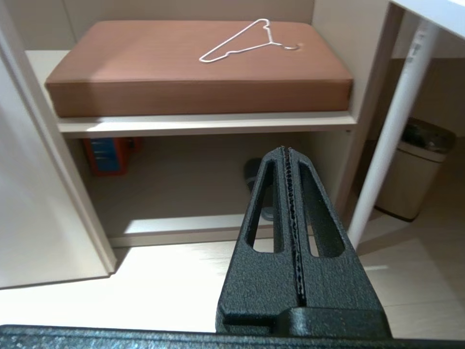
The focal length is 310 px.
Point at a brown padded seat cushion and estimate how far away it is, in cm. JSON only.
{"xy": [161, 63], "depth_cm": 72.8}
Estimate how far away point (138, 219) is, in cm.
96.2
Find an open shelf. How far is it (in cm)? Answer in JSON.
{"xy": [205, 123], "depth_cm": 72.2}
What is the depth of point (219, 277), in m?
0.889
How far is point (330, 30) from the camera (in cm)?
87.7
